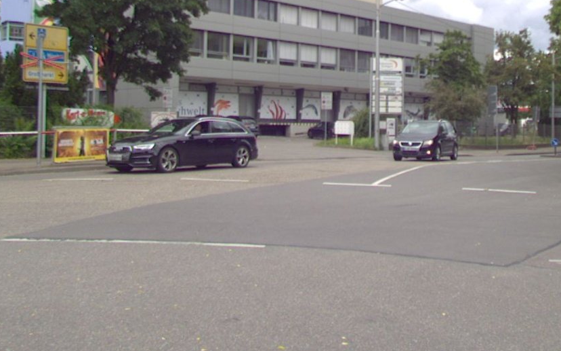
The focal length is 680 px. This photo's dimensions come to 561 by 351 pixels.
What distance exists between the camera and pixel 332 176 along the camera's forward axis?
17.4 meters

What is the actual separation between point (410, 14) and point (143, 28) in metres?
47.6

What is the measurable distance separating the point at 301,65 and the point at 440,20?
2146 cm

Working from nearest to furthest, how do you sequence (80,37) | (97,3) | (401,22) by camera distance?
(80,37) < (97,3) < (401,22)

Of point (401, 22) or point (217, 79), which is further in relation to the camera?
point (401, 22)

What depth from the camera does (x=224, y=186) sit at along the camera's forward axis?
46.3ft

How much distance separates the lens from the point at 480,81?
48.7 m

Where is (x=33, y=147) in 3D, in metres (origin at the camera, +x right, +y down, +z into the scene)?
(-7.84, -0.93, 22.33)

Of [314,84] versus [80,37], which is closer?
[80,37]

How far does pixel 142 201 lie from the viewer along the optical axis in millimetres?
11583

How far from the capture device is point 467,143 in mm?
46417

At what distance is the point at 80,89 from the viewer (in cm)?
2437

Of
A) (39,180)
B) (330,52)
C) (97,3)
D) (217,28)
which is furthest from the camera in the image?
(330,52)

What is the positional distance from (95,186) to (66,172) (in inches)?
178

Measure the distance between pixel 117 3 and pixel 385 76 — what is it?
66.3 feet

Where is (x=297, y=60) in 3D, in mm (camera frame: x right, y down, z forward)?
(1496, -9554, 57557)

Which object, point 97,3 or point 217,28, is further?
point 217,28

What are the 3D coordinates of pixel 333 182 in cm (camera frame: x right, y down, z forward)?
(120, 14, 1534)

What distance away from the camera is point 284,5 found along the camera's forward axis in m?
56.3

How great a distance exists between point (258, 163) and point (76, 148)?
501cm

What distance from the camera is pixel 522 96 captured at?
181ft

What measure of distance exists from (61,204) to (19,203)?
0.66m

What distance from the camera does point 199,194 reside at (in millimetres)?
12542
